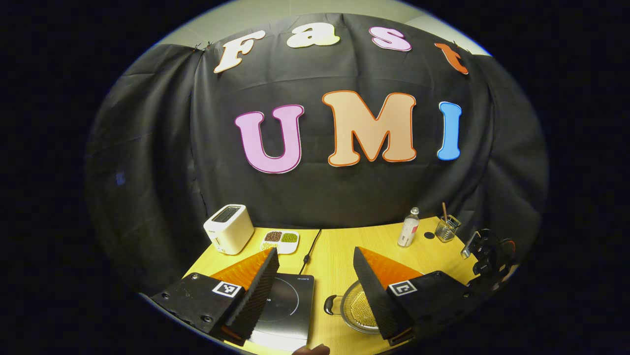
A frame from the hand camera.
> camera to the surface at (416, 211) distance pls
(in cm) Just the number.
44.7
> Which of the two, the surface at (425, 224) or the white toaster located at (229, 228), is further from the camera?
surface at (425, 224)
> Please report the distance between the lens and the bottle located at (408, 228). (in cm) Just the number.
46.1
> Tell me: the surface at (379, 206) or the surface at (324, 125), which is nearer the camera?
surface at (324, 125)
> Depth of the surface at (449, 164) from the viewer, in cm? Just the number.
51.4
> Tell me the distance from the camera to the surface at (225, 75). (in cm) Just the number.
49.9
